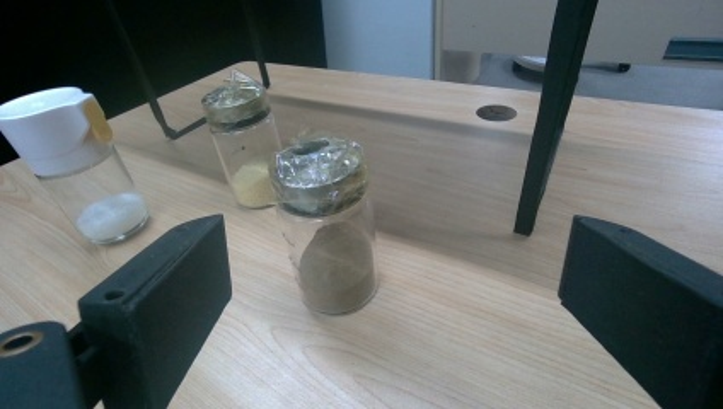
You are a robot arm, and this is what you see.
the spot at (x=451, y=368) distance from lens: 0.278 m
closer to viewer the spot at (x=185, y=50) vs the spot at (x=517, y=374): the spot at (x=517, y=374)
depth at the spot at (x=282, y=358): 0.300 m
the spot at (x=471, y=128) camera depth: 0.586 m
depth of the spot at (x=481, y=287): 0.336 m
